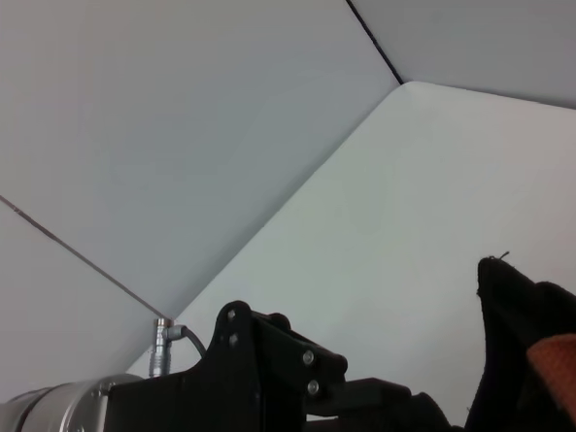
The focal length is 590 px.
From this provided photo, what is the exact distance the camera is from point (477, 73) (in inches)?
23.38

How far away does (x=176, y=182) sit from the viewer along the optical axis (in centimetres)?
64.4

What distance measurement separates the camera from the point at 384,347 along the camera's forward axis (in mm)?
468

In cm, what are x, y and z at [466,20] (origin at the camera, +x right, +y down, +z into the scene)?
(16.1, -17.7, 53.5)

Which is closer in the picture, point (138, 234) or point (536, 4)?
point (536, 4)

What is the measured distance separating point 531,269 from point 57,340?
482mm

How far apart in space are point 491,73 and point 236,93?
0.264 meters

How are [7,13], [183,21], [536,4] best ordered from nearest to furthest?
[536,4] → [7,13] → [183,21]

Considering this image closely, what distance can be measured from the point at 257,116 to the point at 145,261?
0.206 m

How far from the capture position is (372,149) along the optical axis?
0.666m

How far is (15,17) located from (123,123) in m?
0.134

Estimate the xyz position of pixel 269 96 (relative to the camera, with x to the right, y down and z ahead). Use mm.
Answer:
(-21, -135, 664)

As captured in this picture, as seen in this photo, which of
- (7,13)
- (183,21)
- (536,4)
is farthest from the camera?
(183,21)

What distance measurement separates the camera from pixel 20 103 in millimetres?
550

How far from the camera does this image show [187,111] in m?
0.626

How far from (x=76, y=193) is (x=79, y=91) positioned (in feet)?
0.336

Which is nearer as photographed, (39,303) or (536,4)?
(536,4)

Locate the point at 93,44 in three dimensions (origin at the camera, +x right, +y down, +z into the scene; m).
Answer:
(-0.185, -0.164, 0.563)

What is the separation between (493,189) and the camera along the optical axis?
0.508 m

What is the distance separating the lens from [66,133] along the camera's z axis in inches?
22.72

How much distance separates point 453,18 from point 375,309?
0.913 ft

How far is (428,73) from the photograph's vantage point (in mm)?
666

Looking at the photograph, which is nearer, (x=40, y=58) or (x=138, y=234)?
(x=40, y=58)
